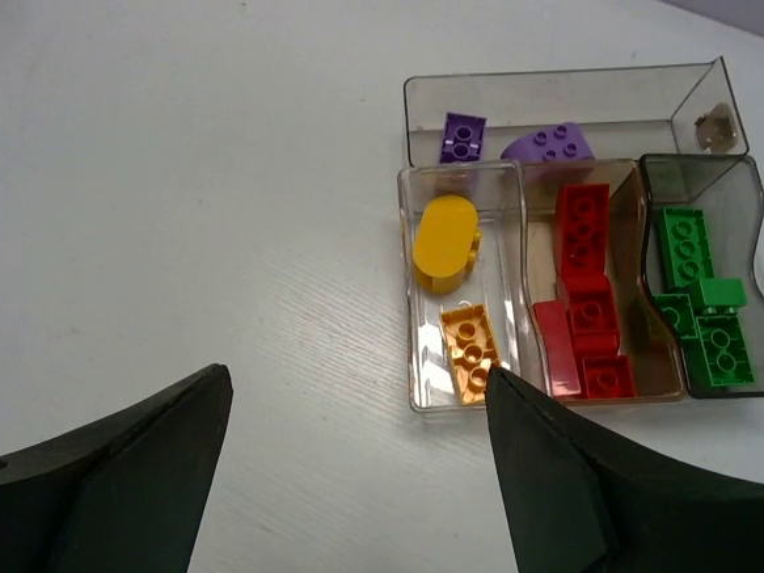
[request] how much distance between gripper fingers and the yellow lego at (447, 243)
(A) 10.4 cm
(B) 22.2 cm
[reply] (B)
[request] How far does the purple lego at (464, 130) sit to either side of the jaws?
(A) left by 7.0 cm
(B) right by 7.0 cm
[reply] (B)
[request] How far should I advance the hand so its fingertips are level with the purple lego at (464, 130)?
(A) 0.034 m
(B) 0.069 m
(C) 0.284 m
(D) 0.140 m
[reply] (C)
